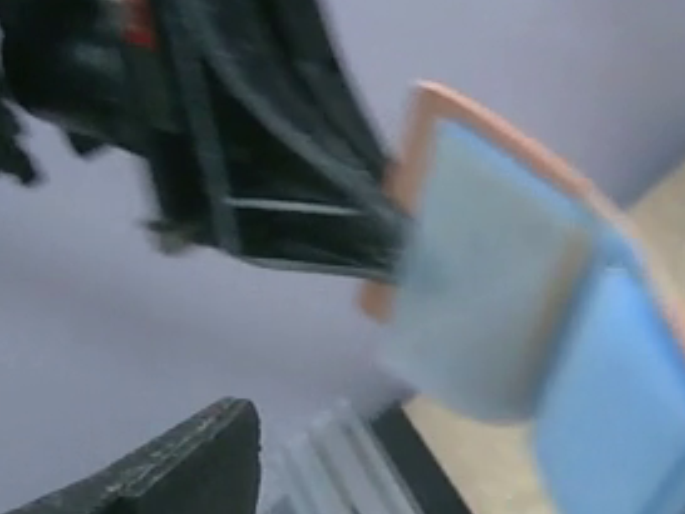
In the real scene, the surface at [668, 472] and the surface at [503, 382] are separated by 8.3 cm, point to point.
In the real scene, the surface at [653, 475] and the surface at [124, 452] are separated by 67.6 cm, point to point.
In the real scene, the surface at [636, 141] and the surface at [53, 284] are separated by 50.2 cm, point to point.
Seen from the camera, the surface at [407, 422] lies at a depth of 86.5 cm.
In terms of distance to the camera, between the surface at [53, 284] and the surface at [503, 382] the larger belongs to the surface at [53, 284].
